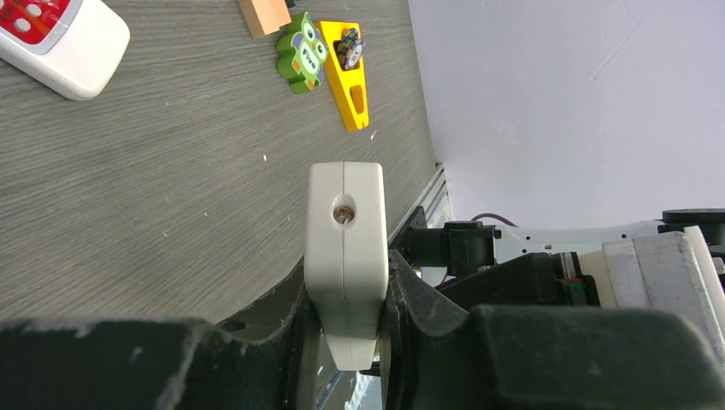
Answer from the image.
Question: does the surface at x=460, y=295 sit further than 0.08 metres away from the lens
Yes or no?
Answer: Yes.

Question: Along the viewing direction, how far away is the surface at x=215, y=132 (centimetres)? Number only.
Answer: 27.6

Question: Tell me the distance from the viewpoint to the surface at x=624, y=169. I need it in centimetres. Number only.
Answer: 71.2

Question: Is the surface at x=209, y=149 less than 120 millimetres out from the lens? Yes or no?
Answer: No.

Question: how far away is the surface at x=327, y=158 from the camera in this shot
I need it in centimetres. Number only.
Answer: 41.4

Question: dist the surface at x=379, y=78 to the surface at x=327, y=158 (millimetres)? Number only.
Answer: 209

